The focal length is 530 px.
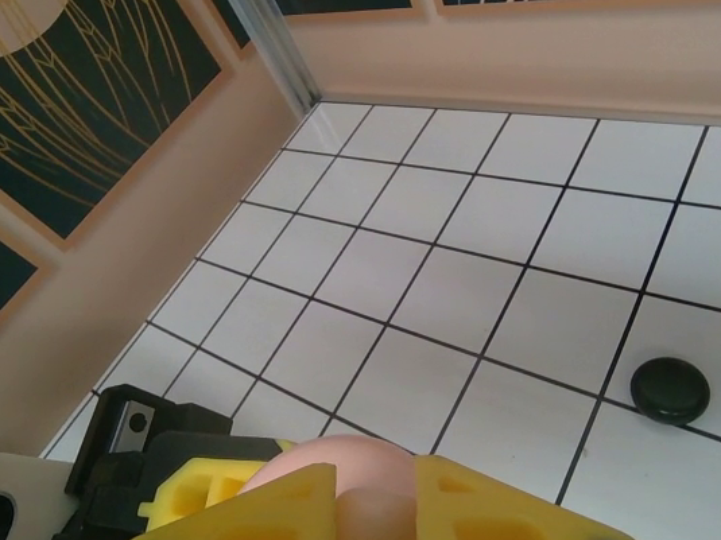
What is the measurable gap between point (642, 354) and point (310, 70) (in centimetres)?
63.0

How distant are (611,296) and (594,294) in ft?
0.04

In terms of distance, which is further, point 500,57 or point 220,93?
point 220,93

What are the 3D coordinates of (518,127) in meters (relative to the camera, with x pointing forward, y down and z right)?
(0.607, -0.161, 0.178)

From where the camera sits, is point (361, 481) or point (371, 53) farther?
point (371, 53)

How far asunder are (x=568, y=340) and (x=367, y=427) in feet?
0.60

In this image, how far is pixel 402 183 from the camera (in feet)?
2.05

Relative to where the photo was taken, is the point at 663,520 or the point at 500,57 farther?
the point at 500,57

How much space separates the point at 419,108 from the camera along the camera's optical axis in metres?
0.70

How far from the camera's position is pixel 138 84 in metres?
0.66

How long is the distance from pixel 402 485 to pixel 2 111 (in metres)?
0.63

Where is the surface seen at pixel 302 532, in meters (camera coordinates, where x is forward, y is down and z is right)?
(0.065, 0.033, -0.007)

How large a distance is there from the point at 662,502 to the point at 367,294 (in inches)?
12.14

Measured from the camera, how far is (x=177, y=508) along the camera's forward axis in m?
0.13

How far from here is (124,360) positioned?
2.060ft

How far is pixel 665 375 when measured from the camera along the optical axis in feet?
1.21

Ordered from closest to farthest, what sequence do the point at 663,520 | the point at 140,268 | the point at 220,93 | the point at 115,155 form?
the point at 663,520 → the point at 115,155 → the point at 140,268 → the point at 220,93

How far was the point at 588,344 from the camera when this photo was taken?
0.42 meters

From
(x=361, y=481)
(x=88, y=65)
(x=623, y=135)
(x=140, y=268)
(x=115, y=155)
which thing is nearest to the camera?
(x=361, y=481)

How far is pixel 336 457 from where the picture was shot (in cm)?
10.4

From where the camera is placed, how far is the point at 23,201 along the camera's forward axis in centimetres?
58.5

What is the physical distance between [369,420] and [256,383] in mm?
135

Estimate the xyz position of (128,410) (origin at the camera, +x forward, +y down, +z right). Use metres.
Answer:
(0.163, 0.044, -0.072)
